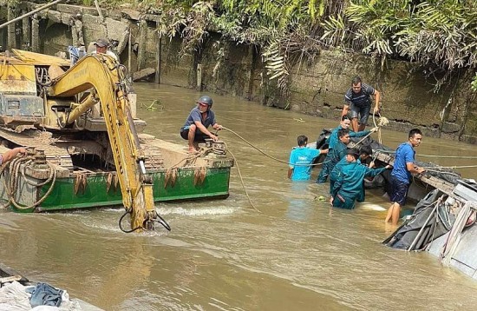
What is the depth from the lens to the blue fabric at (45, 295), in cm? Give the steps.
Opposite edges: (28, 291), (64, 291)
Real size across the line of sight ≈ 27.6 cm
Apparent size = 64 − 28 = 36 px
Focal length ≈ 780 px
Distance = focal length × real size ÷ apparent size = 780 × 27.6 ÷ 36 = 598.0 cm
